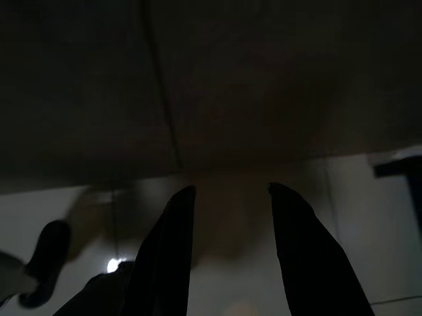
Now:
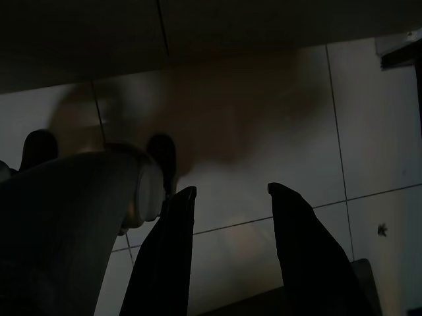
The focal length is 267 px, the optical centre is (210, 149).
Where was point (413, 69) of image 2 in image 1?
[404, 178]
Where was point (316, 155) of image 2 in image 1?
hidden
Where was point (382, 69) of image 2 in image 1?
[376, 177]
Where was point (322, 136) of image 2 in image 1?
hidden
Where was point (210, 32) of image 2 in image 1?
[219, 158]
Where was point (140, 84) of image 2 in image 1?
[154, 182]
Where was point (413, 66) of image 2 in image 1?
[403, 176]
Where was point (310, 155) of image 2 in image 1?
hidden
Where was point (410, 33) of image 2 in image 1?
[396, 152]
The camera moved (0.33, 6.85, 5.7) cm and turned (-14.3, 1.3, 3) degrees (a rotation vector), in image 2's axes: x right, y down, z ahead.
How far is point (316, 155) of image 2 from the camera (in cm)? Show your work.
In image 1: hidden, so can't triangulate
Estimated depth ≈ 63.9 cm
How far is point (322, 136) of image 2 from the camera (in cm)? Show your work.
In image 1: hidden, so can't triangulate
Estimated depth ≈ 63.5 cm
